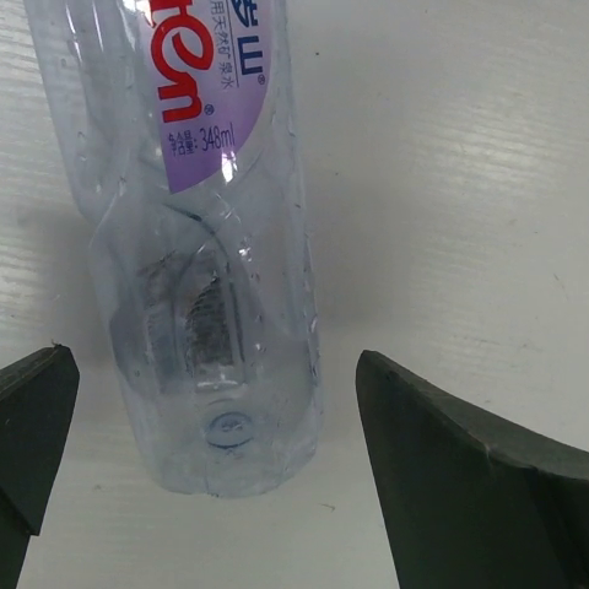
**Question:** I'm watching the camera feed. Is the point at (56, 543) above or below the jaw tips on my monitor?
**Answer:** Below

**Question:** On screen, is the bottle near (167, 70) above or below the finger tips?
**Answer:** Above

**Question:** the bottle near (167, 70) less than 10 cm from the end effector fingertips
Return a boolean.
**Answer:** True

